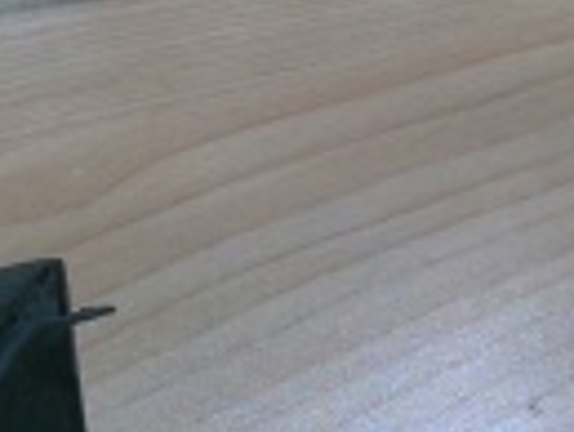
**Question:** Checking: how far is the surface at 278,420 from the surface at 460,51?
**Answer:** Around 102 millimetres.

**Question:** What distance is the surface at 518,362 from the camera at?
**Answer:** Around 167 millimetres.

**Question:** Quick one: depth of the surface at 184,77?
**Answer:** Around 204 millimetres.

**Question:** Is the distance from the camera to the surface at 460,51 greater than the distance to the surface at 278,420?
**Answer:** Yep.

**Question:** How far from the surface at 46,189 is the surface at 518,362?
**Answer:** Around 90 millimetres.

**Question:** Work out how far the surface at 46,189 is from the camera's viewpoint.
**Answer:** Around 182 millimetres.

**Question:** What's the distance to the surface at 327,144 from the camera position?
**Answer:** Around 196 millimetres.

